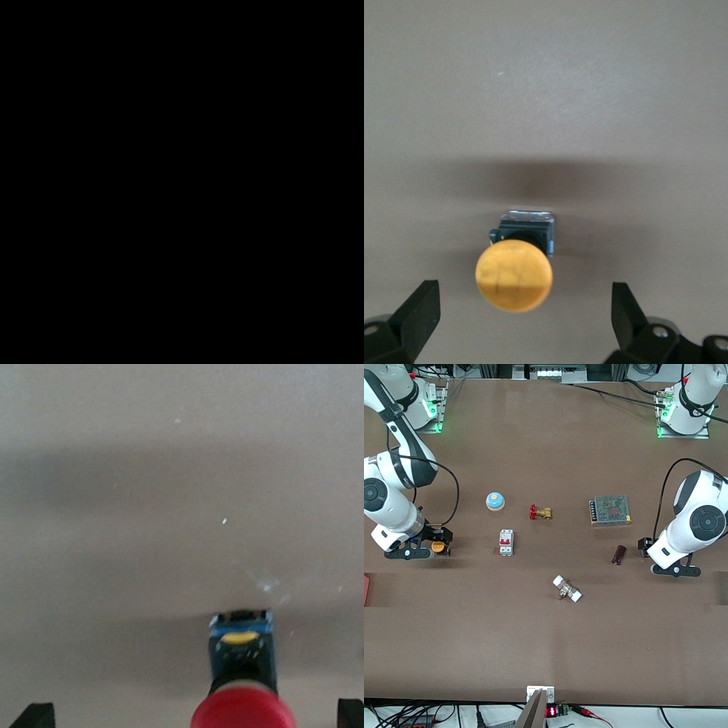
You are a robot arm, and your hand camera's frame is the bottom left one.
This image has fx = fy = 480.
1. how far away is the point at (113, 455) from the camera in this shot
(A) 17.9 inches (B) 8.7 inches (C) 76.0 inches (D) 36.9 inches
(B) 8.7 inches
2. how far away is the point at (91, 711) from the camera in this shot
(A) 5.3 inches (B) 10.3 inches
(B) 10.3 inches
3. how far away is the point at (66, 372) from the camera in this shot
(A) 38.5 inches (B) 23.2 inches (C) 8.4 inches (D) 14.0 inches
(C) 8.4 inches
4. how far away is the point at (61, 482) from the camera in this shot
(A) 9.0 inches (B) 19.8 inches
(A) 9.0 inches
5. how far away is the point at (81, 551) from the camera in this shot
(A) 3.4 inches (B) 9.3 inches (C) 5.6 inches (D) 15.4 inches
(B) 9.3 inches
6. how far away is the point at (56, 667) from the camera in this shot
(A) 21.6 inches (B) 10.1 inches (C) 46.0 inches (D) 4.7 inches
(B) 10.1 inches
